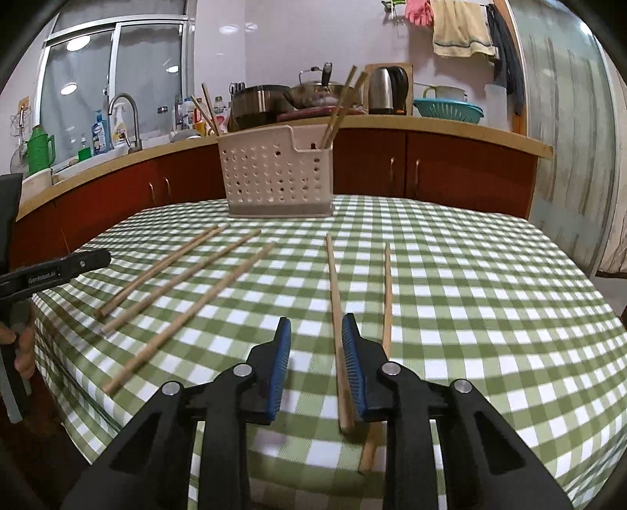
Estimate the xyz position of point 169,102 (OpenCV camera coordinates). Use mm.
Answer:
(-984, -1091, 1113)

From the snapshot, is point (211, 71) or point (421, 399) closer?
point (421, 399)

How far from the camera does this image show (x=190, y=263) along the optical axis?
0.264m

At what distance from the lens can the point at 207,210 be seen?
0.465 m

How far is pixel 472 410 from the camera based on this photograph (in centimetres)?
5.3

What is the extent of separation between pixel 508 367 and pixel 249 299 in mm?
209

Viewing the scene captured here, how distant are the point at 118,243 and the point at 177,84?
1519mm

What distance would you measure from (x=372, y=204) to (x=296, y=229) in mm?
172

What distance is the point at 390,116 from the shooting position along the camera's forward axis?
0.532 metres

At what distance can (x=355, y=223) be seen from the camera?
34.0 cm

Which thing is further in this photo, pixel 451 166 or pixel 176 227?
pixel 451 166

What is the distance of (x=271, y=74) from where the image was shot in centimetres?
121.8

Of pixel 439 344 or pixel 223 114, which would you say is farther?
pixel 223 114

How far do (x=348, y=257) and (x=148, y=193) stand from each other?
0.776 m

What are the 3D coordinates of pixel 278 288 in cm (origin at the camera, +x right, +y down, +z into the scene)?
(-3.3, 2.1, 21.2)

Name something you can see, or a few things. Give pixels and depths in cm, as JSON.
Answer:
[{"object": "chopstick", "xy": [337, 310], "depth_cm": 17.9}]

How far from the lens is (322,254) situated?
0.265 metres

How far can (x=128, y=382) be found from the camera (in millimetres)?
115
